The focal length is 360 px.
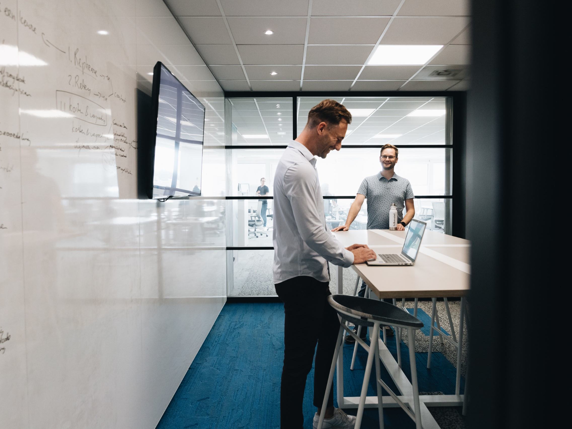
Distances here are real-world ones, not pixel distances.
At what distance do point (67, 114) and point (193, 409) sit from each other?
6.16 feet

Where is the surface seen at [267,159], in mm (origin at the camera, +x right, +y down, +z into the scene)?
(-228, -688, 4555)

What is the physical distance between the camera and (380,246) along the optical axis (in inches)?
96.0

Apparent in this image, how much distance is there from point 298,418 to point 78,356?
1.06 m

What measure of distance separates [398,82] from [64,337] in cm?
404

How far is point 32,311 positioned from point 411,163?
14.3 feet

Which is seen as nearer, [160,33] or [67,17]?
[67,17]

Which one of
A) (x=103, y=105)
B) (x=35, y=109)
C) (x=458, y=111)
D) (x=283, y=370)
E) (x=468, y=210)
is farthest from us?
(x=458, y=111)

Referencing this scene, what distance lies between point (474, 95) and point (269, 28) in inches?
116

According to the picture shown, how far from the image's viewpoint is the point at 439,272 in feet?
5.69

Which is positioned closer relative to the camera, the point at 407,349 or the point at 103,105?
the point at 103,105

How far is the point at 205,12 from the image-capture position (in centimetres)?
257

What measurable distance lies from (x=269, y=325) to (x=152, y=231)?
2067 millimetres

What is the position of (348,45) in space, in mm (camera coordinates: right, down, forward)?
(535, -1443, 3128)

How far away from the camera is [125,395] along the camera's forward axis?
167cm

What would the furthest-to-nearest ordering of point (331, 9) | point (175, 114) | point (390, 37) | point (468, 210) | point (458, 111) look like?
point (458, 111), point (390, 37), point (331, 9), point (175, 114), point (468, 210)

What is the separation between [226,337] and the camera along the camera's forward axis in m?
3.41

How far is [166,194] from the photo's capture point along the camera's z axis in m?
2.07

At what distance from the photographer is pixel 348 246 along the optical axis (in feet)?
6.82

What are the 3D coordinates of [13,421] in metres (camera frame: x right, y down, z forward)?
(-0.74, 0.56, 0.97)

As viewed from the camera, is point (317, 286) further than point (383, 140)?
No

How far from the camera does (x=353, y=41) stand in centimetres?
304

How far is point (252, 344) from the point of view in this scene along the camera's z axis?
3.23m
